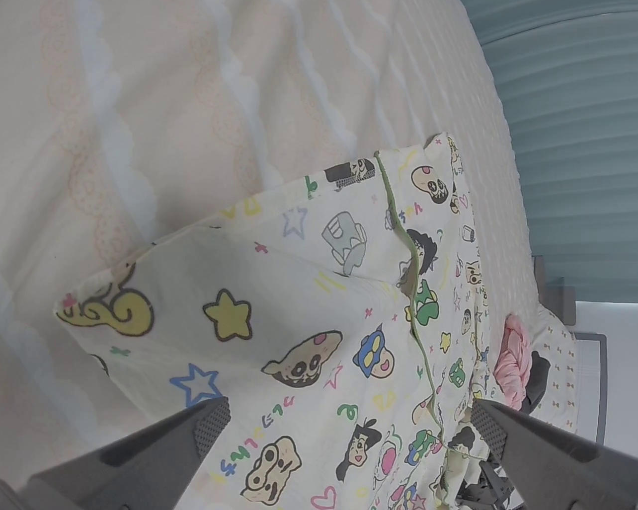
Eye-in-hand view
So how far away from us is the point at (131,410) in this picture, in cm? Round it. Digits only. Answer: 9
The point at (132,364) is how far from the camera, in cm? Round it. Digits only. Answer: 9
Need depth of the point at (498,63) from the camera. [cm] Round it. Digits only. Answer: 86
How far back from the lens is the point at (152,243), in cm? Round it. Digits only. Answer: 11
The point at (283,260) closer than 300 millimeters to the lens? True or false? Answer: true
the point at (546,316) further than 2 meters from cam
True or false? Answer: false
